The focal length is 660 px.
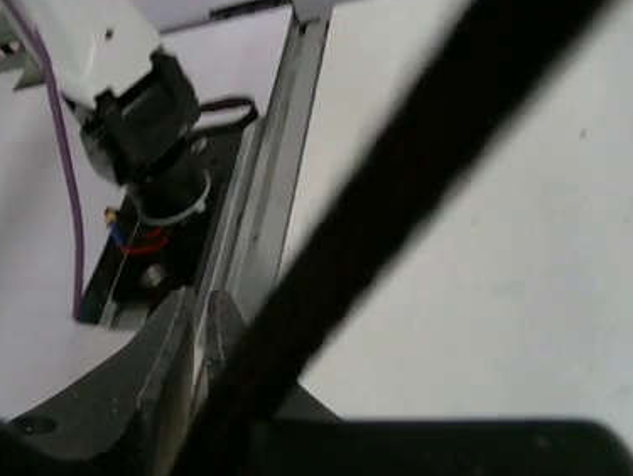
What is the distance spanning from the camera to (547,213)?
43.6 cm

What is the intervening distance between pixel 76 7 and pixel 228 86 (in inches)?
10.57

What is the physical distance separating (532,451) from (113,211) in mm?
530

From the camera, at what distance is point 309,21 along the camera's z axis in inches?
27.34

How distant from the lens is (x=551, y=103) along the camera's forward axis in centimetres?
49.9

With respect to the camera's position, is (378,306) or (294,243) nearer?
(378,306)

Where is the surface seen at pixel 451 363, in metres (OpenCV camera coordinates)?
(0.075, 0.071, 0.384)

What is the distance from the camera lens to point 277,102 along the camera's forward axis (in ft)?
1.980

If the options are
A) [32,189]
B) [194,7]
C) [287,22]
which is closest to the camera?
[32,189]

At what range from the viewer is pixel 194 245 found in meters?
0.495

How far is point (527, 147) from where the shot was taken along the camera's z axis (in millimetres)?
477

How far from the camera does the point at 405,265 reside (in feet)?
1.440

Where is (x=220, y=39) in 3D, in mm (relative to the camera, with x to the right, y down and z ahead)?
(-105, -216, 711)

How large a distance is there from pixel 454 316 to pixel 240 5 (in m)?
0.491

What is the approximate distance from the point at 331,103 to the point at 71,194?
245 millimetres

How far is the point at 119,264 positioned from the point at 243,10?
368mm

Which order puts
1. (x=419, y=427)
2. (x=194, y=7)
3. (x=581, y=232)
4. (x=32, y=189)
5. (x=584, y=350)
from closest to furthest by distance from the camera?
1. (x=419, y=427)
2. (x=584, y=350)
3. (x=581, y=232)
4. (x=32, y=189)
5. (x=194, y=7)

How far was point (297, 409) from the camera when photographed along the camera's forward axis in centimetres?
8.2

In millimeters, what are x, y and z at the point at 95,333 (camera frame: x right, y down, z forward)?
(-164, 71, 474)

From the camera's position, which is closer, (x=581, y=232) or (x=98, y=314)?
(x=581, y=232)

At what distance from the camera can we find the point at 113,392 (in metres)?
0.086

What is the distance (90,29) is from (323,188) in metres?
0.206

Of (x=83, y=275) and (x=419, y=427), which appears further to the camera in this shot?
(x=83, y=275)
